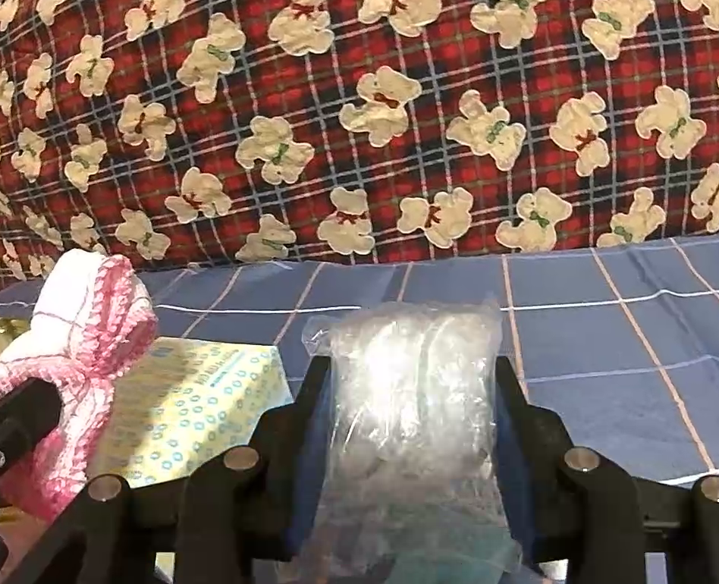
> Is it more than 700 mm from the camera to the point at (500, 3)? True or false?
False
> Could you estimate how far the point at (308, 191) is from the camera?
441 mm
> Say whether the point at (678, 120) sits closer to the lens than the point at (124, 140) does. True or false?
True
> Along the viewing direction, how far away is the point at (248, 244)?
484 mm
> For this image, determine the depth of the point at (670, 356).
249 mm
> The point at (390, 49) is how far from the camera?
363 mm
> What's the spatial distance between the point at (124, 140) and the point at (248, 244)?
180 mm
> Report the point-to-point distance between the point at (678, 120) and the point at (390, 49).
281 mm
